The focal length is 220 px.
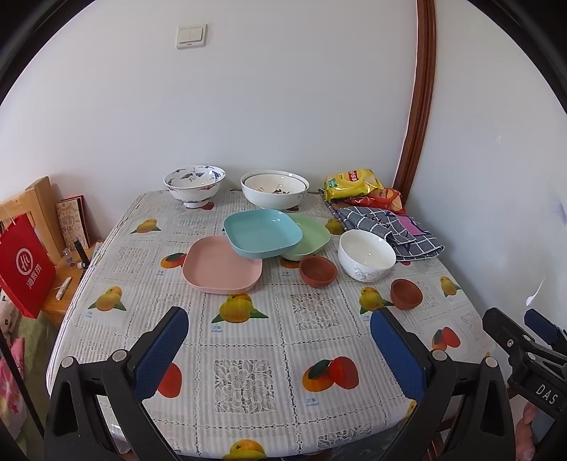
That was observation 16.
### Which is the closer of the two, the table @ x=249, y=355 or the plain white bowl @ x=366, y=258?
table

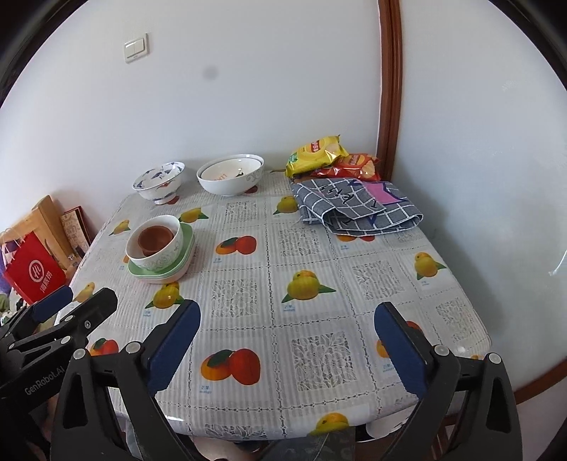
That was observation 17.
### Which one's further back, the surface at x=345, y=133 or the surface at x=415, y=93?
surface at x=345, y=133

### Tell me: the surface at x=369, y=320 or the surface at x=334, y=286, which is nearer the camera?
surface at x=369, y=320

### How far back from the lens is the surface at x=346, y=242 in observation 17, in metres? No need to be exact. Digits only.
0.42

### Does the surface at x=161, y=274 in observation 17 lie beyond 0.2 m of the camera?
yes

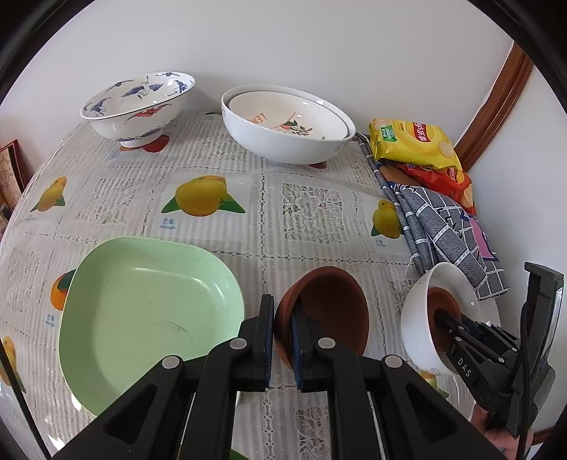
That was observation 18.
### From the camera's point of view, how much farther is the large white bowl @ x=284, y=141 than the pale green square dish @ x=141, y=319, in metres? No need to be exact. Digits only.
0.08

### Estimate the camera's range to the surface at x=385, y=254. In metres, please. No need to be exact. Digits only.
0.25

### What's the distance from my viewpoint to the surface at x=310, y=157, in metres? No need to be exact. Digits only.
0.25

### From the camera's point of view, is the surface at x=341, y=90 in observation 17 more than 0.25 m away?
yes

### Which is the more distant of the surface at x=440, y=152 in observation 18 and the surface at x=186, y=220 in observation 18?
surface at x=440, y=152 in observation 18

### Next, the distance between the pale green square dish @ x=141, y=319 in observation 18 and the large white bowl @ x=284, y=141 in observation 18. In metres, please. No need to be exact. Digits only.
0.22

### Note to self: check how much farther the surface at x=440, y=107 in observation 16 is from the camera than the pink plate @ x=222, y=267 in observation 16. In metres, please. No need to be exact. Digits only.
0.09

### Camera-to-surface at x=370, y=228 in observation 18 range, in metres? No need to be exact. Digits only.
0.27

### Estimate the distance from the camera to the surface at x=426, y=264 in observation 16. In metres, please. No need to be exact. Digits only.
0.48

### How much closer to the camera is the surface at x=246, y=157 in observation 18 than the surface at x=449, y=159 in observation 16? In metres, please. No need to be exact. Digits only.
0.25

